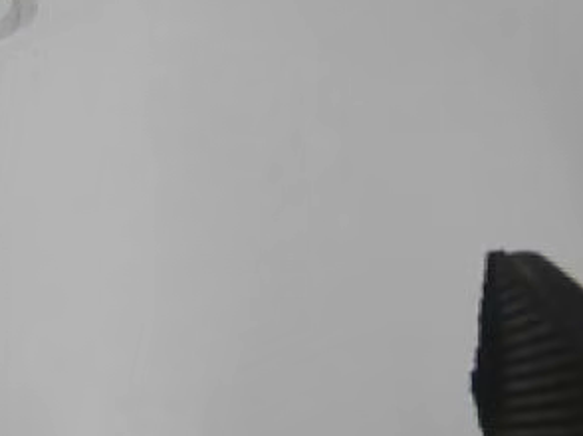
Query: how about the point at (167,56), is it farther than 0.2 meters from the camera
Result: yes
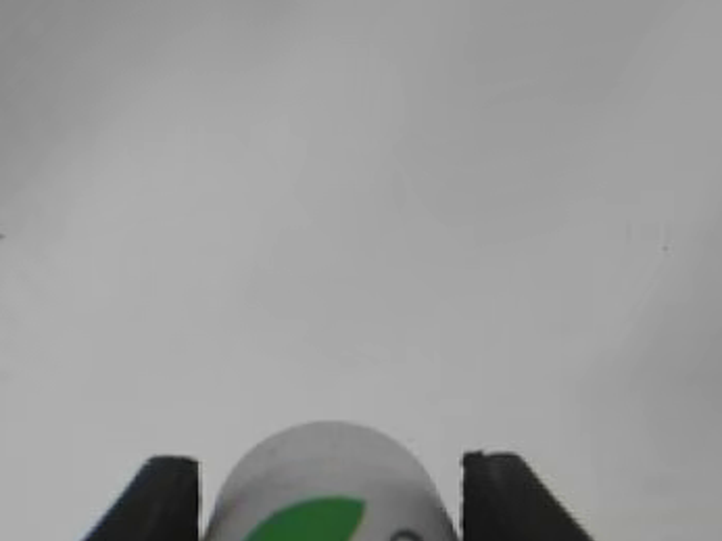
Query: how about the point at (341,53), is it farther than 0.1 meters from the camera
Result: yes
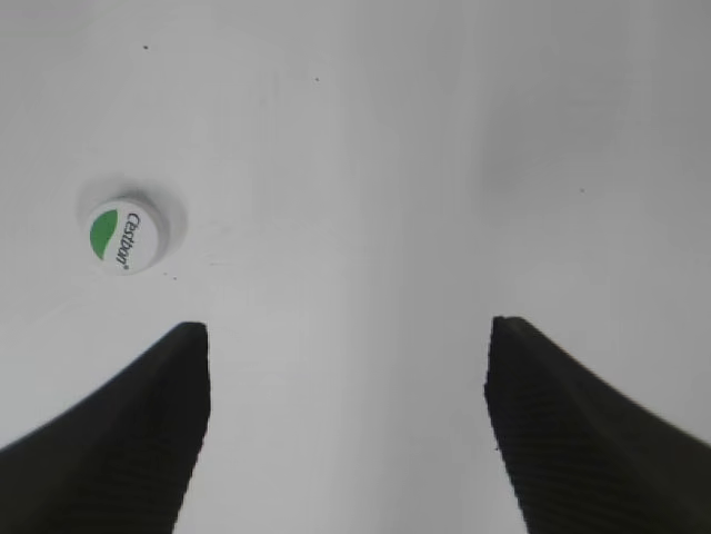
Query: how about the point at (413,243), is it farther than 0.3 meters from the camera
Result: no
